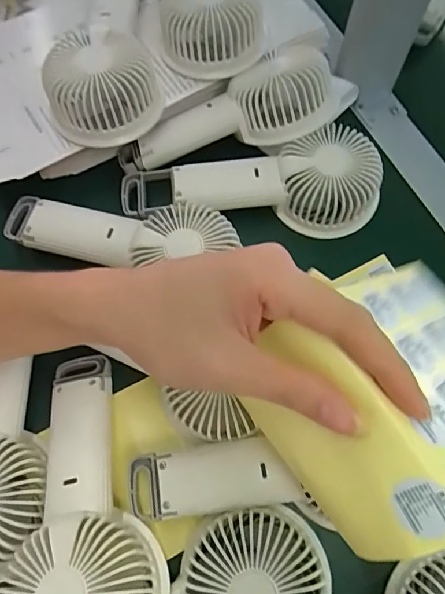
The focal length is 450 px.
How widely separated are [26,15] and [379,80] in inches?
12.44

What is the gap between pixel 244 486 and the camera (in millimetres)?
277

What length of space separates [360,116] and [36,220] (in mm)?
290

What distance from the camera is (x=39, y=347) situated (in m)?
0.255

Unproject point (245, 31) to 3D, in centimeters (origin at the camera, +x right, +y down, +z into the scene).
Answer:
(1.7, -20.2, 34.4)

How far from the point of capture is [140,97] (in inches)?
13.14

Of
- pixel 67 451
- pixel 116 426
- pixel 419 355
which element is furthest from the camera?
pixel 116 426

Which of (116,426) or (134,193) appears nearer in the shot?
(116,426)

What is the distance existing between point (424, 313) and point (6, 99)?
13.65 inches

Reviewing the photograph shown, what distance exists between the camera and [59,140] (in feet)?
1.143

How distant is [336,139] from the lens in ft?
1.144

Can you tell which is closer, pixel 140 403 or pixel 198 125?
pixel 140 403

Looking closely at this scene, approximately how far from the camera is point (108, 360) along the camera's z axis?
31.8 centimetres

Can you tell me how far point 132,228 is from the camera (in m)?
0.335

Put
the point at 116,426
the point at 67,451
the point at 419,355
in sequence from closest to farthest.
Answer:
the point at 419,355 → the point at 67,451 → the point at 116,426

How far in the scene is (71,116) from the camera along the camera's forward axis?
34.9 centimetres

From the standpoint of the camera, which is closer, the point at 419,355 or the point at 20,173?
the point at 419,355

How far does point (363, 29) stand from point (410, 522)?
36.2 centimetres

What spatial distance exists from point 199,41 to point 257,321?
25.4cm

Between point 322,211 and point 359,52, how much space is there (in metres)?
0.154

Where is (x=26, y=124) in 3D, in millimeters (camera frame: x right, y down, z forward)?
(-152, -134, 350)

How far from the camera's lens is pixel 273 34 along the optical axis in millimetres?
375

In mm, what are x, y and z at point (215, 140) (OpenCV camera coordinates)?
(-5, -127, 367)
